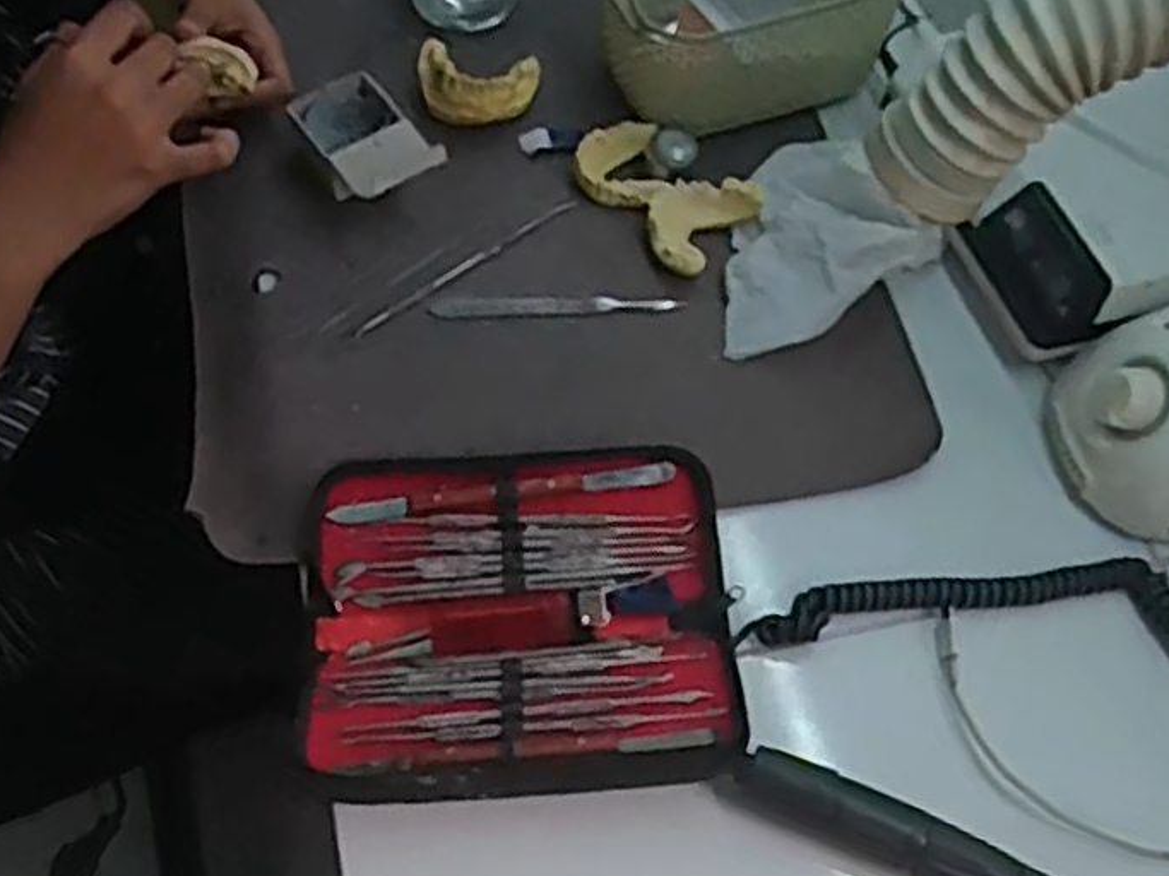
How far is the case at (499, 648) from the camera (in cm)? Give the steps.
Edge pixels: (300, 711), (745, 711)
Physical size across the line of sight ≈ 20.8 cm
Size in pixels = 745 - 300 = 445 px
Focal length ≈ 1150 px
Distance = focal length * physical size / size in pixels = 1150 * 20.8 / 445 = 53.8 cm
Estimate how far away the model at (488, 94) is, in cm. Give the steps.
Edge pixels: (418, 80), (541, 80)
Physical size across the line of sight ≈ 7.6 cm
Size in pixels = 541 - 418 = 123 px
Distance = focal length * physical size / size in pixels = 1150 * 7.6 / 123 = 71.1 cm
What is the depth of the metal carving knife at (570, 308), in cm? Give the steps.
Edge pixels: (426, 308), (683, 307)
Physical size across the line of sight ≈ 14.3 cm
Size in pixels = sqrt((683 - 426)^2 + (308 - 307)^2) = 257 px
Distance = focal length * physical size / size in pixels = 1150 * 14.3 / 257 = 64.0 cm
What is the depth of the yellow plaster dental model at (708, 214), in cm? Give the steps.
Edge pixels: (645, 211), (760, 211)
Physical size across the line of sight ≈ 6.5 cm
Size in pixels = 760 - 645 = 115 px
Distance = focal length * physical size / size in pixels = 1150 * 6.5 / 115 = 65.0 cm
